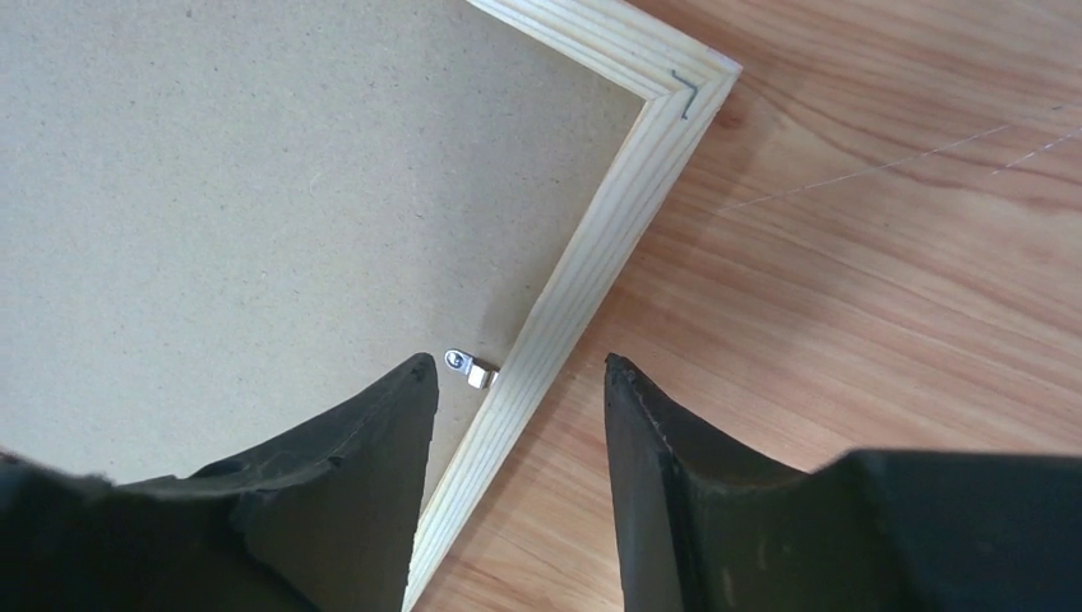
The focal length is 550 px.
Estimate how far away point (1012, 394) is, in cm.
13.9
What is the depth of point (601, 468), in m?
0.189
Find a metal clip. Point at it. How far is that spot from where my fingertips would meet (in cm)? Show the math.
Where the fingertips would meet: pixel (513, 369), depth ≈ 14.9 cm
Metal clip: pixel (479, 372), depth ≈ 17.8 cm
Ahead = object depth - fingertip depth = 17.8 - 14.9 = 2.9 cm
Right of the fingertips ≈ -1.2 cm
Down from the fingertips ≈ 0.5 cm
Total distance = √(ahead² + right² + down²) = √(2.9² + (-1.2)² + 0.5²) = 3.2 cm
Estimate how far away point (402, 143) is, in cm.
15.3
